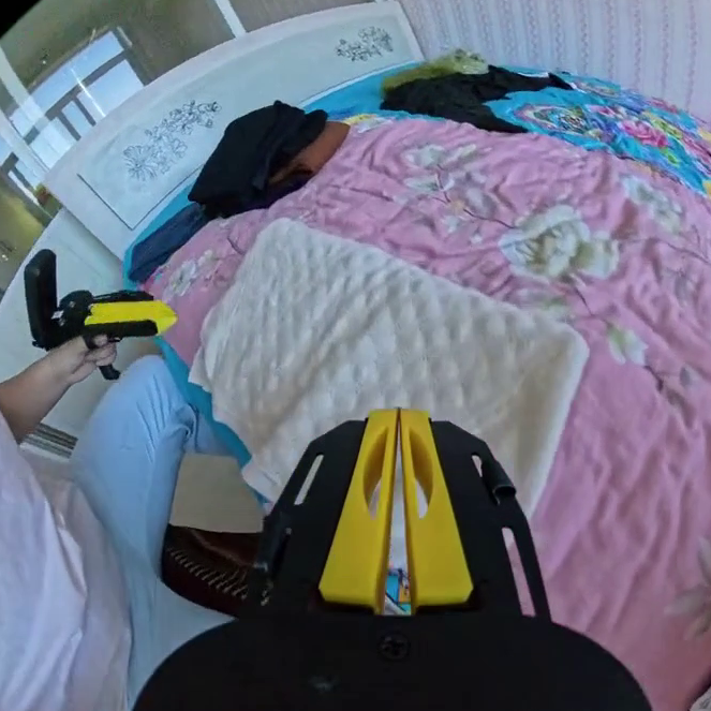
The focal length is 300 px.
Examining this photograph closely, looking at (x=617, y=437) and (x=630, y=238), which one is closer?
(x=617, y=437)

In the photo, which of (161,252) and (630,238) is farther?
(161,252)

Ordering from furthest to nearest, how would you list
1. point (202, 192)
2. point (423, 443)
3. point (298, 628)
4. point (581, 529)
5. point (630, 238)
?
point (202, 192) → point (630, 238) → point (581, 529) → point (423, 443) → point (298, 628)

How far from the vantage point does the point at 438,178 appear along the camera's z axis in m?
0.504

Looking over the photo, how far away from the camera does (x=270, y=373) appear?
367mm

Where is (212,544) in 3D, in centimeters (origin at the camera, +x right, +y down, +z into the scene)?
(-26.7, 32.0, 43.7)

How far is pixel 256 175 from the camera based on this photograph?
23.96 inches

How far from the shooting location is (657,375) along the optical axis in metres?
0.212

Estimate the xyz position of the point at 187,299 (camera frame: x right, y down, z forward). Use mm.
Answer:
(-347, -124, 577)

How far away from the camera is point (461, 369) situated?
0.256 metres

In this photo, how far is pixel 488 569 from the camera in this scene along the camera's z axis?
0.051 metres

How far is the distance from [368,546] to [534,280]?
0.372 m

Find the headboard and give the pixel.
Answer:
(234, 100)

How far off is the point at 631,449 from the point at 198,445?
0.732 meters

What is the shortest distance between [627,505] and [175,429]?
679 millimetres

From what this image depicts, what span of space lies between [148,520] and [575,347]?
0.585 meters

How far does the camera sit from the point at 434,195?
1.579 ft

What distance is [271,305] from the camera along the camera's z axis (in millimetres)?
402
